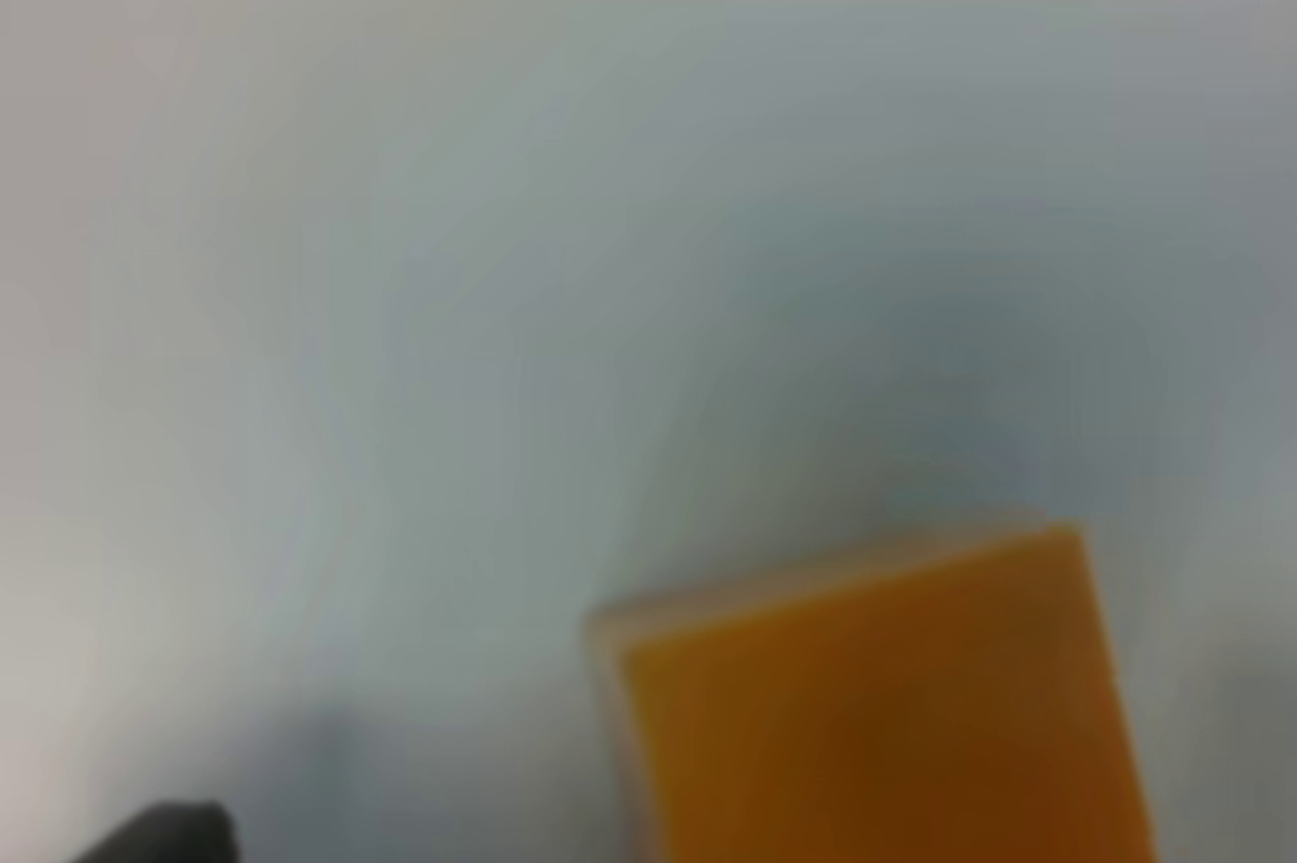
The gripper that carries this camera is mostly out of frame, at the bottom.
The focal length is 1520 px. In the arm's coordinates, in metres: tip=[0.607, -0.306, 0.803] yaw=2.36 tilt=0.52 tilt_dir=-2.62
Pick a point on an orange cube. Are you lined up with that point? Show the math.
Orange cube: at (889, 801)
Where the gripper would land: (758, 854)
Error right in the image ≈ 0.011 m
Error up in the image ≈ 0.004 m
Image right, in the arm's axes = (cos(yaw), sin(yaw)) = (cos(2.36), sin(2.36)) = (-0.710, 0.704)
Image up, in the arm's axes = (-sin(yaw), cos(yaw)) = (-0.704, -0.710)
Move = error right · image right + error up · image up = 0.011 · (-0.710, 0.704) + 0.004 · (-0.704, -0.710) = (-0.011, 0.005) m
Target = tip + move = (0.607, -0.306) + (-0.011, 0.005) = (0.596, -0.301) m
Distance to move = √((-0.011)² + 0.005²) = 0.012 m
Lined up (within 0.02 m)? 0.012 < 0.02, so yes
